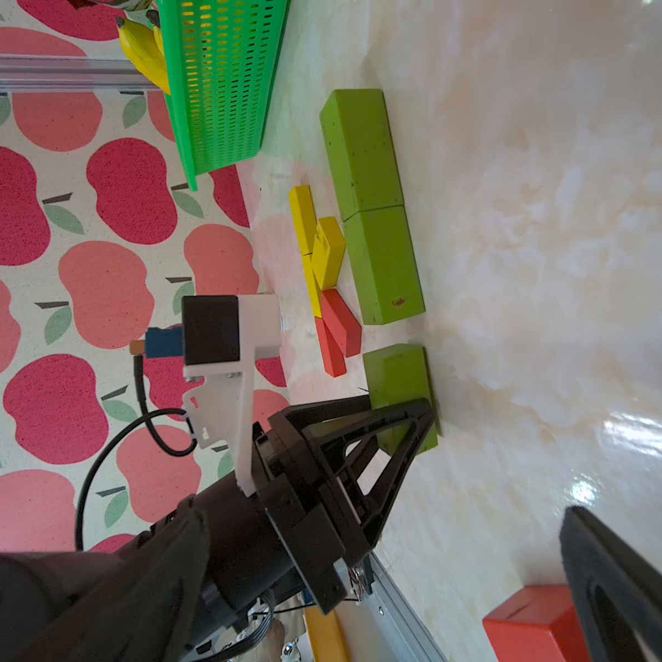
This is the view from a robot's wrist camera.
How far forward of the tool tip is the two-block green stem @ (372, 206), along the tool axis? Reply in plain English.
The along-axis distance from the fingertips to the two-block green stem @ (372, 206) works out to 5.9 in.
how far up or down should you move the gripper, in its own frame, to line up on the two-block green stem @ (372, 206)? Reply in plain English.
The TCP, moving up or down in the gripper's own frame to center on the two-block green stem @ (372, 206), needs to go 1.9 in up.
